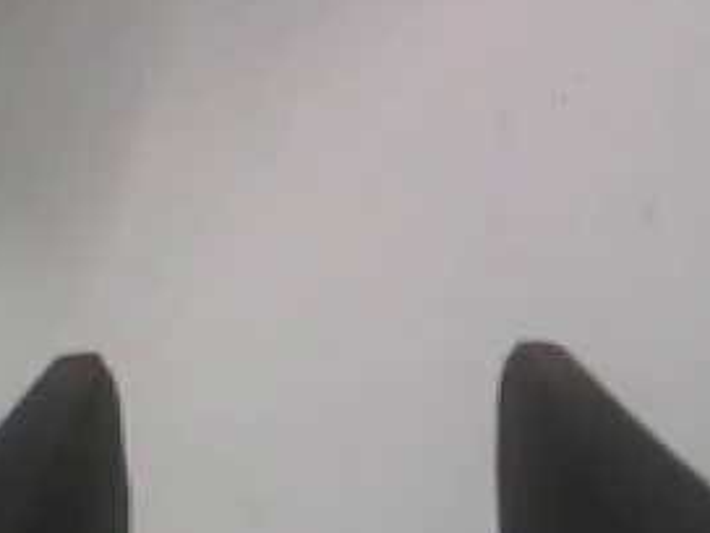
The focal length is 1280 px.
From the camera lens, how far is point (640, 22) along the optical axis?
0.22 meters

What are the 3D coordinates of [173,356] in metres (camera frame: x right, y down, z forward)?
(-0.034, 0.017, 0.242)

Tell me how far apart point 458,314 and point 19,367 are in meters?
0.09

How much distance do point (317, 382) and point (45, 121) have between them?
2.80 inches

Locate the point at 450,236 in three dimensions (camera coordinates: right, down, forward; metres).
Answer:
(0.017, -0.005, 0.230)

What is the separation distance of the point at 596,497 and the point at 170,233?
15.8cm

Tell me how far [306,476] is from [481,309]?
0.04 m

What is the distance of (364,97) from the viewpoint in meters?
0.23

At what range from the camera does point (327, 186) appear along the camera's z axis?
0.764ft

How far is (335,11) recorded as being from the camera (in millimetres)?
228

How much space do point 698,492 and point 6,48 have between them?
18.2 centimetres

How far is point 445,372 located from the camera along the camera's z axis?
0.23 meters

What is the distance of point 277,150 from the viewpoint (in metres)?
0.23

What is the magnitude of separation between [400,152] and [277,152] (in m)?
0.02

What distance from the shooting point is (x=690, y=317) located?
225mm

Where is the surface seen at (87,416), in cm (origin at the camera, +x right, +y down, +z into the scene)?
(-2.1, 1.2, 10.4)

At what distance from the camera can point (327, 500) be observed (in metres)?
0.24

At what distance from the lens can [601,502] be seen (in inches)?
3.57
